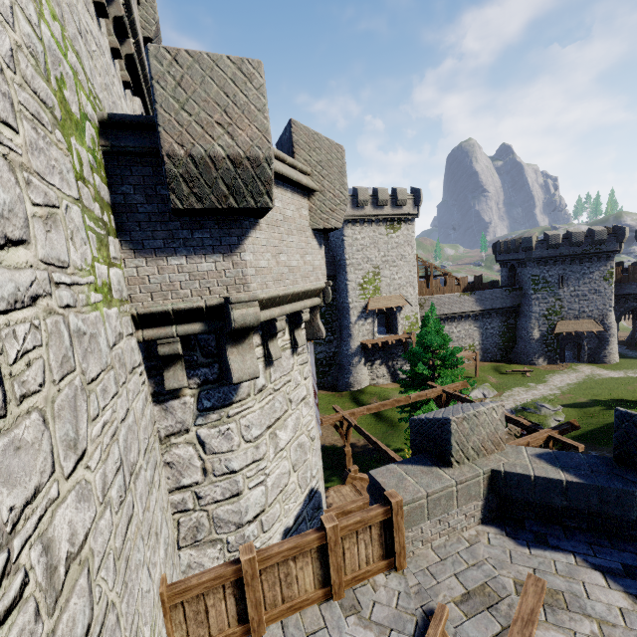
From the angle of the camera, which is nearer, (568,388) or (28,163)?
(28,163)

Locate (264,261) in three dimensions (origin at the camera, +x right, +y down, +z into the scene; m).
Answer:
(-0.92, -0.97, 5.38)

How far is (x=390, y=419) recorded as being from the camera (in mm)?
30031

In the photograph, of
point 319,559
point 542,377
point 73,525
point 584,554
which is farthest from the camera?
point 542,377

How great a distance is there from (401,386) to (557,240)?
32321 millimetres

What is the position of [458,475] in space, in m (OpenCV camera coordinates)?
(2.46, 2.76, 5.60)

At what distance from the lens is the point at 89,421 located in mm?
2410

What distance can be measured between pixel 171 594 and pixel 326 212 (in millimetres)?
6890

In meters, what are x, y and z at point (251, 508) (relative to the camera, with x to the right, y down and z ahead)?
(-1.24, 3.50, 5.88)

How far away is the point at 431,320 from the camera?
20.5m

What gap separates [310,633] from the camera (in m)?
4.27

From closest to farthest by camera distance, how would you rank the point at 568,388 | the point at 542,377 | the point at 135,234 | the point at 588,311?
the point at 135,234 < the point at 568,388 < the point at 542,377 < the point at 588,311

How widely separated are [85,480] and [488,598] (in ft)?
18.0

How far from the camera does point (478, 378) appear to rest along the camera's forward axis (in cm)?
3934

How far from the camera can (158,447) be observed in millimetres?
5023

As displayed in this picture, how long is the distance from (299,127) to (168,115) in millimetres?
3653

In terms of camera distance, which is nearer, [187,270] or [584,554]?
[187,270]

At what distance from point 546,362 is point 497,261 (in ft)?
56.9

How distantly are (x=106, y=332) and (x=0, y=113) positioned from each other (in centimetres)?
190

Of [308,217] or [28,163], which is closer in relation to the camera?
[28,163]

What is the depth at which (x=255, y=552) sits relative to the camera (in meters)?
4.18

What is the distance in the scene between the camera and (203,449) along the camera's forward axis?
17.7 feet

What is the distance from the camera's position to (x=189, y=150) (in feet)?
12.8
